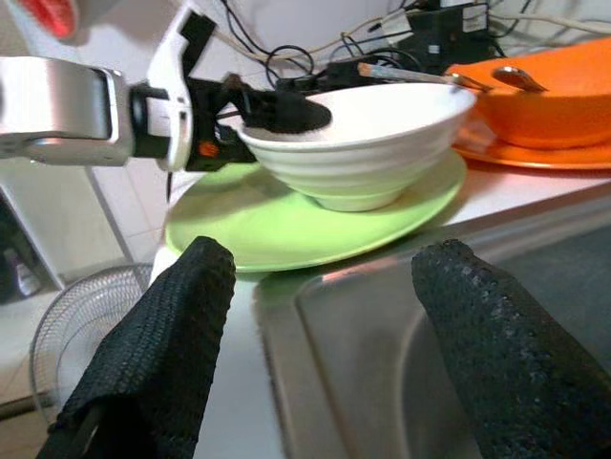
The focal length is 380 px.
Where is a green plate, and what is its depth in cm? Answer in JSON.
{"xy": [274, 229], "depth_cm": 27.1}
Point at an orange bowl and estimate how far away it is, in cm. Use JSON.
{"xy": [569, 115], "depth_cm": 25.8}
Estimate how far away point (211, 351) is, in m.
0.081
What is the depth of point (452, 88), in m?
0.267
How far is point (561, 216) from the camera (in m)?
0.222
